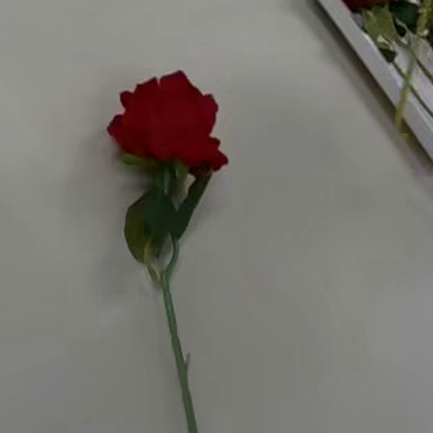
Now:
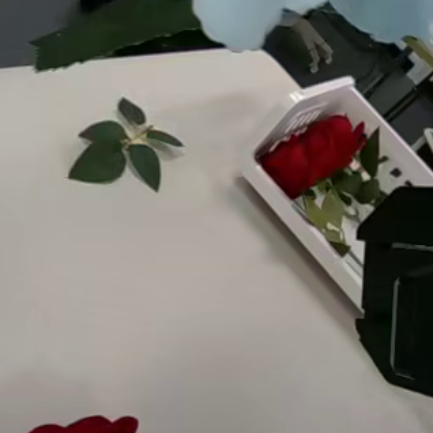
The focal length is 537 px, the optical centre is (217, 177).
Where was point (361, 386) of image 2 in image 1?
[390, 166]
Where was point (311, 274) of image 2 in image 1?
[359, 79]
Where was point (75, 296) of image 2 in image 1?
[165, 35]
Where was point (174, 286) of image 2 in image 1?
[242, 52]
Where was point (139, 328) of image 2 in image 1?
[213, 70]
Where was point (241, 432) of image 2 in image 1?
[287, 160]
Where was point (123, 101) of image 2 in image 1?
out of view
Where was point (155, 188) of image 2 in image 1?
out of view
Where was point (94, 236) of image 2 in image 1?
out of view
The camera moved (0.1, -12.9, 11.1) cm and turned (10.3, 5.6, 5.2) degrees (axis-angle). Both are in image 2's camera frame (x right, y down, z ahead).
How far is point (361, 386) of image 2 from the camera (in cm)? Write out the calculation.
In image 1: (390, 166)
Lens distortion: small
With the camera's turn undone = (390, 166) rotated by (-10.3, -5.6, -5.2) degrees = (338, 249)
Shift in y = 249 - 386 = -137 px
Pixels from centre = 249 - 177 = 72 px
Depth = (focal length × move down - pixels from centre × move ahead) / shift = (537 × (-12.9) - 72 × 11.1) / (-137) = (-6927.3 - 799.2) / (-137) = -7726.5 / (-137) = 56.4 cm
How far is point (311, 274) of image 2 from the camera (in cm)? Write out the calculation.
In image 1: (359, 79)
Lens distortion: small
With the camera's turn undone = (359, 79) rotated by (-10.3, -5.6, -5.2) degrees = (297, 168)
Shift in y = 168 - 274 = -106 px
Pixels from centre = 168 - 177 = -9 px
Depth = (focal length × move down - pixels from centre × move ahead) / shift = (537 × (-12.9) - (-9) × 11.1) / (-106) = (-6927.3 - (-99.9)) / (-106) = -6827.4 / (-106) = 64.4 cm
